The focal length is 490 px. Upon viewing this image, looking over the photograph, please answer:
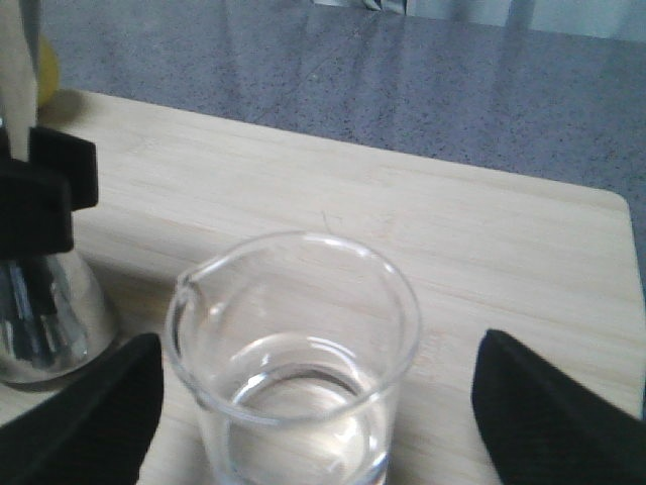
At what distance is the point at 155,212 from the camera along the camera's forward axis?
0.723 feet

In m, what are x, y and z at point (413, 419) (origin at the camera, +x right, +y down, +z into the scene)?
(0.025, 0.053, 0.141)

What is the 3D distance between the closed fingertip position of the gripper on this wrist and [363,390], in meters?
0.035

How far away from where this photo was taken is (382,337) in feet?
0.537

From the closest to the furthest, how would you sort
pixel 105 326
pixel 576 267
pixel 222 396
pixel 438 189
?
pixel 222 396 < pixel 105 326 < pixel 576 267 < pixel 438 189

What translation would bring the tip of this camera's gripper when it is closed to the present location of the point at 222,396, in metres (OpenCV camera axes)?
(-0.031, 0.016, 0.026)

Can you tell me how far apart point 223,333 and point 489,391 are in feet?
0.277

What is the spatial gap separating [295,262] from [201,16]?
0.426 m

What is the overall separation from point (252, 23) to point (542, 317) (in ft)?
1.445

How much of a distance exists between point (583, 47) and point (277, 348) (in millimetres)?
447

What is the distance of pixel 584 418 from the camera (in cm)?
7.7

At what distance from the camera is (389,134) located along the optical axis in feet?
1.052

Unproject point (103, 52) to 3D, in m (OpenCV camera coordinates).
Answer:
(-0.196, -0.157, 0.437)

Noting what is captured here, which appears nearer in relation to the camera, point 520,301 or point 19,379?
point 19,379

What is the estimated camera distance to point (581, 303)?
0.178m

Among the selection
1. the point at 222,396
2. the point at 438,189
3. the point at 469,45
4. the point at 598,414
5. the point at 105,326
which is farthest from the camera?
the point at 469,45

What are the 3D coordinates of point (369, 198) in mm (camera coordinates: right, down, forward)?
(20, -15, 229)

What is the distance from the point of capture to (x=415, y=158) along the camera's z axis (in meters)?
0.259

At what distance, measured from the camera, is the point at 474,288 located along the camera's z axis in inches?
7.21

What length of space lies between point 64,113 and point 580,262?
0.290 metres

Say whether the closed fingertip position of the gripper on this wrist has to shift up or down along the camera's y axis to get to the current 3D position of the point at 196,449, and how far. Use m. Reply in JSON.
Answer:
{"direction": "down", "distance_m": 0.027}

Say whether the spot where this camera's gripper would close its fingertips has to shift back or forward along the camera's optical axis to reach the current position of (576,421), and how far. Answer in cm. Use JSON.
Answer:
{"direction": "back", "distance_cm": 4.1}

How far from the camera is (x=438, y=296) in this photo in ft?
0.589

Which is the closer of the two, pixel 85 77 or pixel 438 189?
pixel 438 189

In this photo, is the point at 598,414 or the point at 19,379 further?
the point at 19,379

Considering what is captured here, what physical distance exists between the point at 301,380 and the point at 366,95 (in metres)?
0.268

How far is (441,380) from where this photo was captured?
151mm
